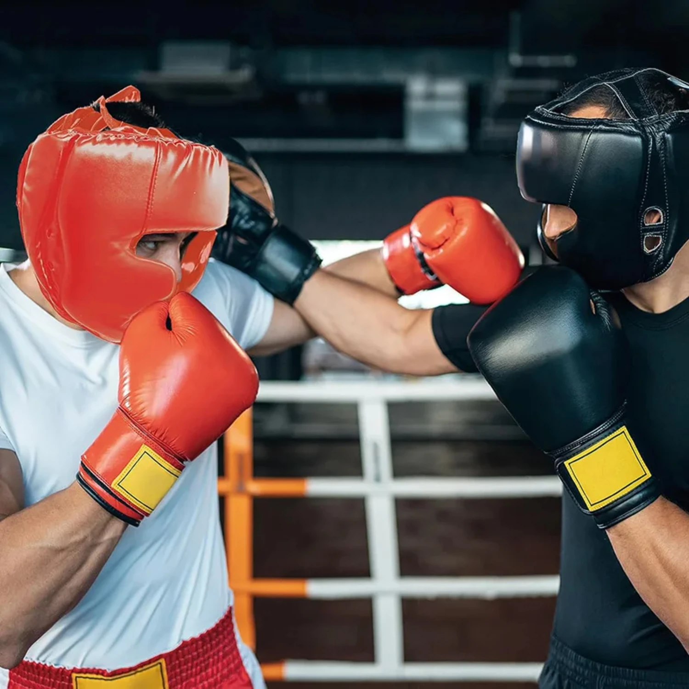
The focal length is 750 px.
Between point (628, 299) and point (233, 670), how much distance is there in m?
0.86

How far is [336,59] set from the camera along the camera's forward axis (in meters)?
5.60

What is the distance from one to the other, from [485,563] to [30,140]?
515cm

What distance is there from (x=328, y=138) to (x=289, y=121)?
43 cm

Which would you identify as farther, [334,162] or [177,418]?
[334,162]

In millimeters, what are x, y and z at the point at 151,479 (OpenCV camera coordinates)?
(-236, 166, 915)

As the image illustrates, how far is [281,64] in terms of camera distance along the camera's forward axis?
5.61 m

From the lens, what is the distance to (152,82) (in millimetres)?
5176

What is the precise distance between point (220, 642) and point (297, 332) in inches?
22.6

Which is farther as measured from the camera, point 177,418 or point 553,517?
point 553,517

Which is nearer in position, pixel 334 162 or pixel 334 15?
pixel 334 15

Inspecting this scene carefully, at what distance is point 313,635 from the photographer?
116 inches

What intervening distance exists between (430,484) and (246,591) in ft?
1.90

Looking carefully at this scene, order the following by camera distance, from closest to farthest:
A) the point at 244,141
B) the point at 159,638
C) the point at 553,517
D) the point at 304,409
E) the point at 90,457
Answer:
the point at 90,457
the point at 159,638
the point at 553,517
the point at 244,141
the point at 304,409

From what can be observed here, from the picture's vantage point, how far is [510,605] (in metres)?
3.20

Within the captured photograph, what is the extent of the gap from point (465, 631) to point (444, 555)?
1060mm

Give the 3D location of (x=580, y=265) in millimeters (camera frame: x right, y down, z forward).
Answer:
(341, -115, 1081)

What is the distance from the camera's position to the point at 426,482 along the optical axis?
2.12m

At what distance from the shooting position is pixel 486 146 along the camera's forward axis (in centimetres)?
735

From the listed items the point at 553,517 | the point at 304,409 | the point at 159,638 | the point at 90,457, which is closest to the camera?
the point at 90,457

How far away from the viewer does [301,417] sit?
9.66m

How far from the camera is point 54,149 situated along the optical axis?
940mm

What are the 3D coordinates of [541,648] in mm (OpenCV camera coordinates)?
(743, 1145, 2812)
